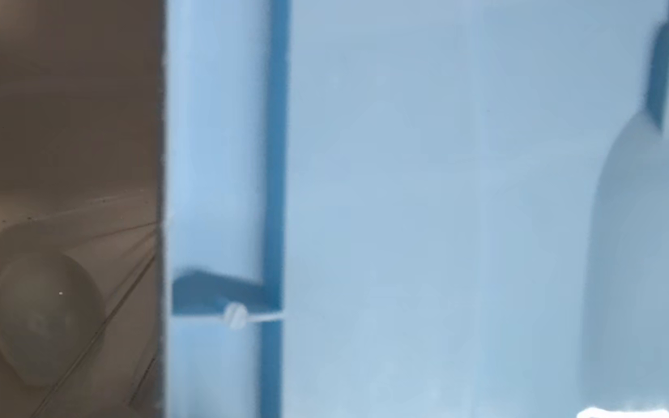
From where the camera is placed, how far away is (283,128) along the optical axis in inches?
3.97

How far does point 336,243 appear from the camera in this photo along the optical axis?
4.20 inches

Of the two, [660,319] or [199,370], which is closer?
[199,370]

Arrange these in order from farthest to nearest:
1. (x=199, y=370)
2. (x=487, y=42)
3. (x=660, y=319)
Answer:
1. (x=660, y=319)
2. (x=487, y=42)
3. (x=199, y=370)

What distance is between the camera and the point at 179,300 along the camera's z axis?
8.3 centimetres

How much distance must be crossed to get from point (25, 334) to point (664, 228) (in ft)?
0.866

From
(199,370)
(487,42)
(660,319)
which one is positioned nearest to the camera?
(199,370)

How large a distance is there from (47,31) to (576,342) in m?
0.165

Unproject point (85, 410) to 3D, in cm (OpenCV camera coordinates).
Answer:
(-13.6, 10.5, 27.2)

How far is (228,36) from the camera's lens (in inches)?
3.66

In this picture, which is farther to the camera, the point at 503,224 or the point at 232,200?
the point at 503,224

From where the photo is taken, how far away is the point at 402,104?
116 millimetres

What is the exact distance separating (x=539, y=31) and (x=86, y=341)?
256mm

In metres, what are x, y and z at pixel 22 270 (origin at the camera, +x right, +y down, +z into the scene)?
(-0.170, 0.031, 0.266)

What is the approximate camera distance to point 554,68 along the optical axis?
0.133 metres

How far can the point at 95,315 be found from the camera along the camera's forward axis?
292 millimetres

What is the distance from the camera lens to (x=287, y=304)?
0.098 metres

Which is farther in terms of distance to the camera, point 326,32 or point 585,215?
point 585,215

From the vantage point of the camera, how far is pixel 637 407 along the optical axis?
145mm

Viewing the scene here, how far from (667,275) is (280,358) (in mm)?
99

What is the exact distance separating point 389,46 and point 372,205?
1.11 inches

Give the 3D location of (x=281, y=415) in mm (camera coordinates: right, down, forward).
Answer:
(-9, 34, 94)

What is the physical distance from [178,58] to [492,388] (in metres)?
0.088
